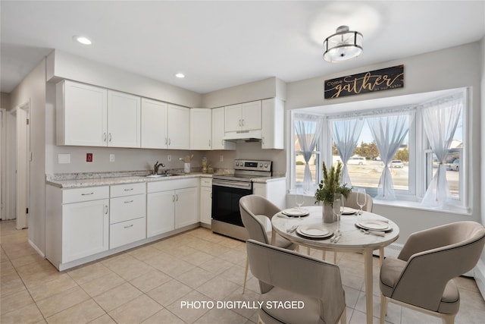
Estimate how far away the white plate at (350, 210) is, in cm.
214.1
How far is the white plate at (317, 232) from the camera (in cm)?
160.7
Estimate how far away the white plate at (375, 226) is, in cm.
172.1
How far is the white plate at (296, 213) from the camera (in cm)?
211.3
